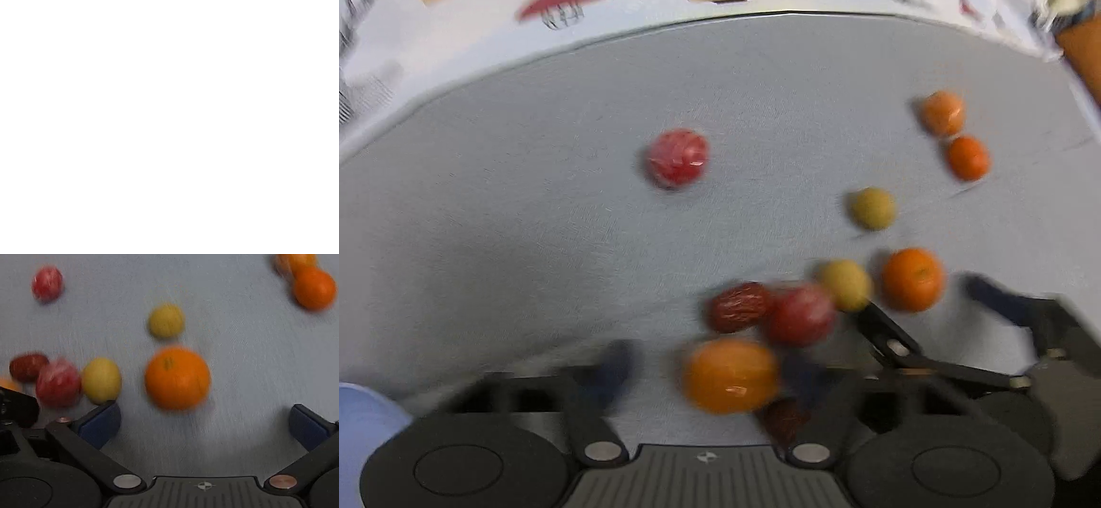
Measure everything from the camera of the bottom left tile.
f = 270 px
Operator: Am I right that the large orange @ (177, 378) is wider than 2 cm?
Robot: Yes
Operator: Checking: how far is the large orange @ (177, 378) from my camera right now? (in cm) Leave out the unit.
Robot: 13.8
